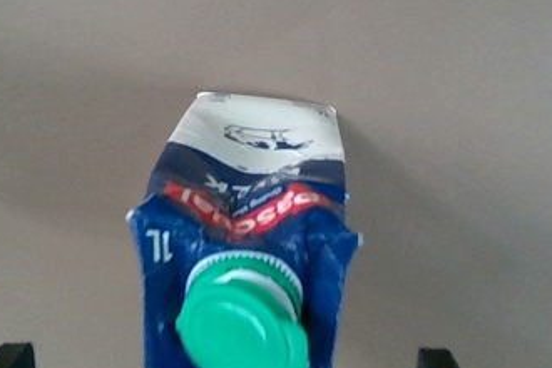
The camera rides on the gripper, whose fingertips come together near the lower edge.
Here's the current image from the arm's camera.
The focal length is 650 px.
- Give the fingertip-relative position of the green cap at column 243, row 335, gripper frame.
- 0.003 metres right; 0.007 metres up; 0.002 metres forward
